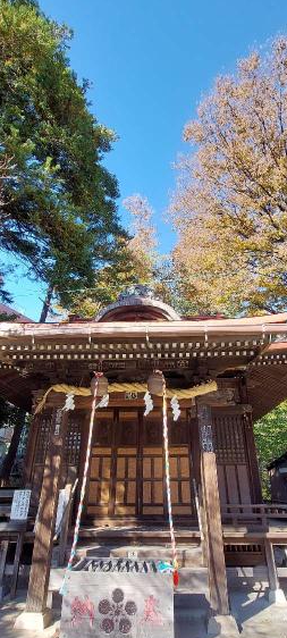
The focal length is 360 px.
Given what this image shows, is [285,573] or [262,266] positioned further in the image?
[262,266]

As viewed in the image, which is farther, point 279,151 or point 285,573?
point 279,151

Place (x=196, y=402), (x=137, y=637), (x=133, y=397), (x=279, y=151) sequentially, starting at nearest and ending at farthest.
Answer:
1. (x=137, y=637)
2. (x=196, y=402)
3. (x=133, y=397)
4. (x=279, y=151)

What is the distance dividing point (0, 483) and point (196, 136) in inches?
655

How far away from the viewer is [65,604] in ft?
15.4

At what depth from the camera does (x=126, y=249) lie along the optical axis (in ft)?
63.1

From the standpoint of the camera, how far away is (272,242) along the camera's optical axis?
48.7 ft

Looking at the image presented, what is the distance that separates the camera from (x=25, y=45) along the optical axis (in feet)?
36.4

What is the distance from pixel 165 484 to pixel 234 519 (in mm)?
1844

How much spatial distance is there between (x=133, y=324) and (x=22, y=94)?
994 cm

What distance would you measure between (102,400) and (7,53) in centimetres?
1118

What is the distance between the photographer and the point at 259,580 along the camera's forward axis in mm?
7238

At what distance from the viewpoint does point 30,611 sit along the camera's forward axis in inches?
214

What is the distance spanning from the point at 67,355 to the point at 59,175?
888 centimetres

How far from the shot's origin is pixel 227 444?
30.2 feet

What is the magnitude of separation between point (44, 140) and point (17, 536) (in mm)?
11075

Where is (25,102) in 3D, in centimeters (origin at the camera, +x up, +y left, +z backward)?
(695, 380, -1177)

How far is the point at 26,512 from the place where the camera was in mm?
7138

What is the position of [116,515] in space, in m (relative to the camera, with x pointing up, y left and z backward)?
(-4.66, 0.64, -8.37)

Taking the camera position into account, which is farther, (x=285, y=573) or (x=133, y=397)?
(x=133, y=397)

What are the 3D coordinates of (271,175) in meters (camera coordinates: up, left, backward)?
(5.73, -5.14, -14.54)

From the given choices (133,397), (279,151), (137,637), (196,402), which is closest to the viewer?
(137,637)

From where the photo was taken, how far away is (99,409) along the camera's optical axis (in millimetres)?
9258
